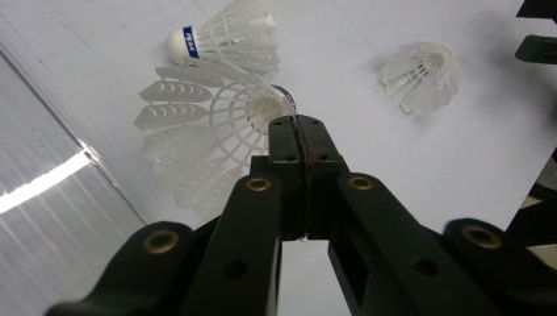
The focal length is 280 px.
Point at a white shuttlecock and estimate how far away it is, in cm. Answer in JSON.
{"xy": [421, 74], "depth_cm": 28.4}
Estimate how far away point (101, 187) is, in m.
0.181
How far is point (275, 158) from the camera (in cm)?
8.9
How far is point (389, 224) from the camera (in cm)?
6.2
